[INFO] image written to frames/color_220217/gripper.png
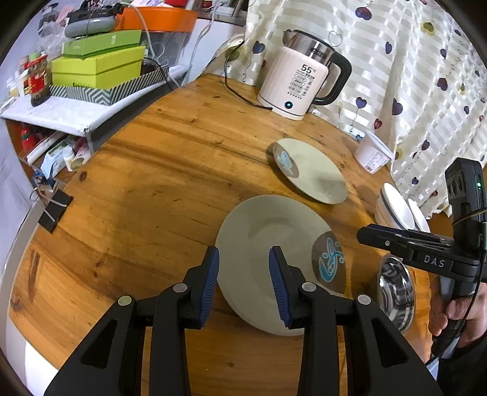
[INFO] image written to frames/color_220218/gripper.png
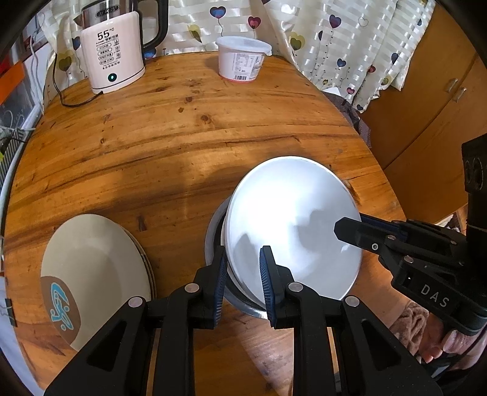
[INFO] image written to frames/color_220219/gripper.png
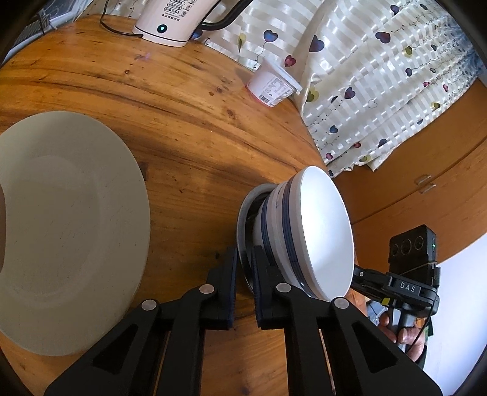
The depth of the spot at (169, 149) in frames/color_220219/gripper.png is 17 centimeters.
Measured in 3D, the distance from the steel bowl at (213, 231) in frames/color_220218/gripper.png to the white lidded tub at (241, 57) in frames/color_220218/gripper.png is 33 centimeters.
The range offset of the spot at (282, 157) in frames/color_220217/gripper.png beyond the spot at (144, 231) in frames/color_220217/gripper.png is 12 centimeters.
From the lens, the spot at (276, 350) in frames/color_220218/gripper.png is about 15 centimeters away.
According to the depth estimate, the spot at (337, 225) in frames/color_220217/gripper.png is 26 centimeters from the camera.
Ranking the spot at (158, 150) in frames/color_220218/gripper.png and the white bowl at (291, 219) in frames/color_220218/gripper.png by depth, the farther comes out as the spot at (158, 150) in frames/color_220218/gripper.png.
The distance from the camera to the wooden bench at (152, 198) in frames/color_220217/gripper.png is 19 centimeters.
